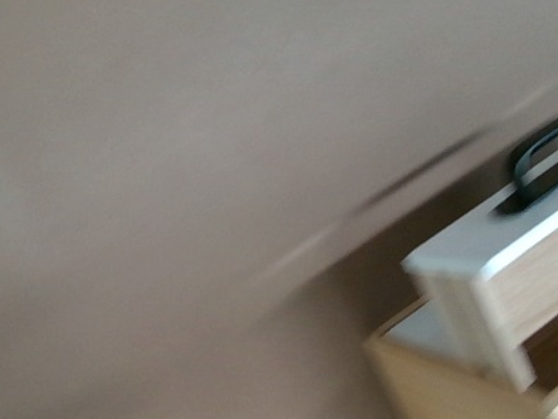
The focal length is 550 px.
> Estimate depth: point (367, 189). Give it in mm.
502 mm
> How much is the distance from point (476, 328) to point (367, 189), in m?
0.176 m
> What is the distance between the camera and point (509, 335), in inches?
13.6 in
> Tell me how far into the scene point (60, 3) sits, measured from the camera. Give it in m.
0.400 m
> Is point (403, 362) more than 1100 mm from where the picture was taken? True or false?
false
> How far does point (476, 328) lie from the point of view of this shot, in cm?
36.4 cm
